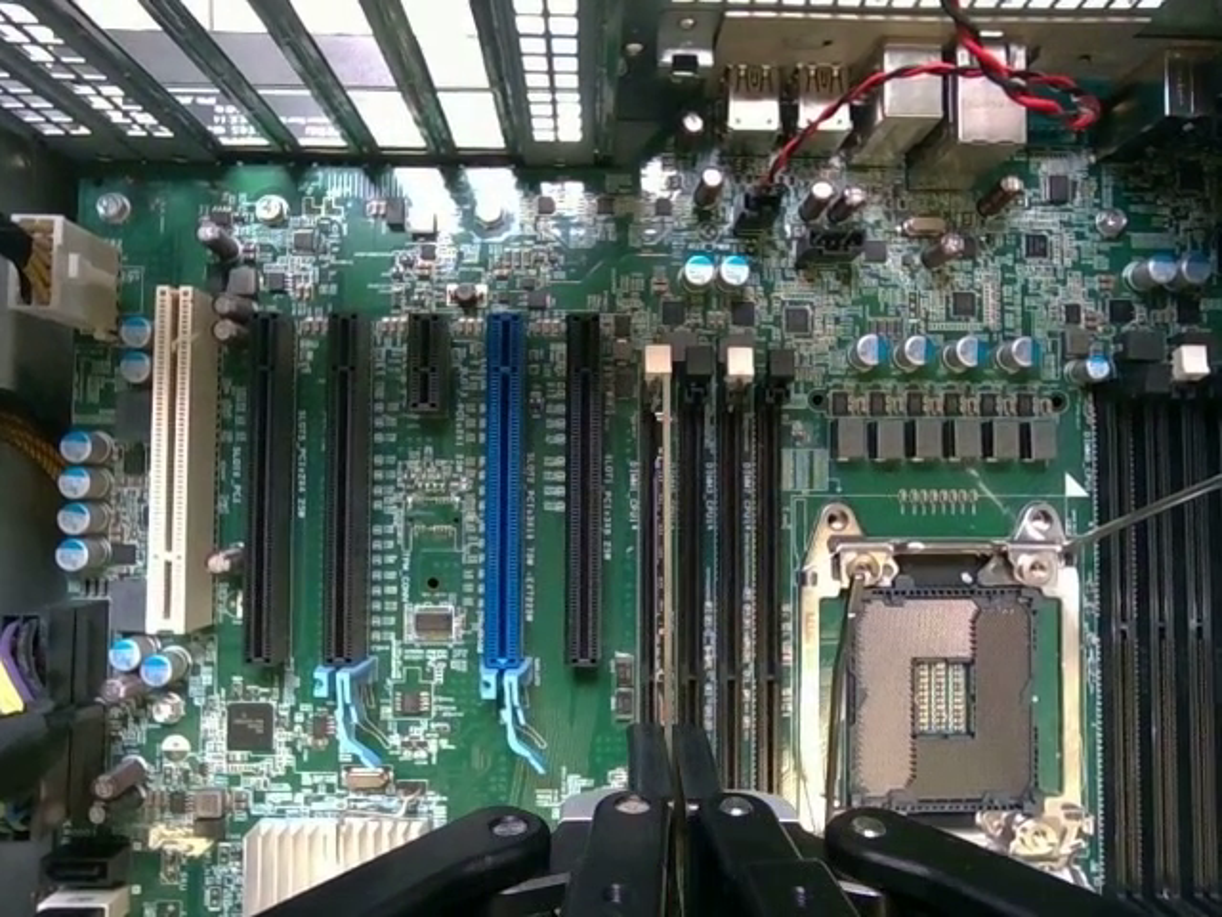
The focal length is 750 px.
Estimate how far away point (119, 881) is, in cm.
19.1
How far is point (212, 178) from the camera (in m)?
0.20
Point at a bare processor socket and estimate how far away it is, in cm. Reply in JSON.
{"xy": [944, 667], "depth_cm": 20.0}
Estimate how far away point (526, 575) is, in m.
0.20
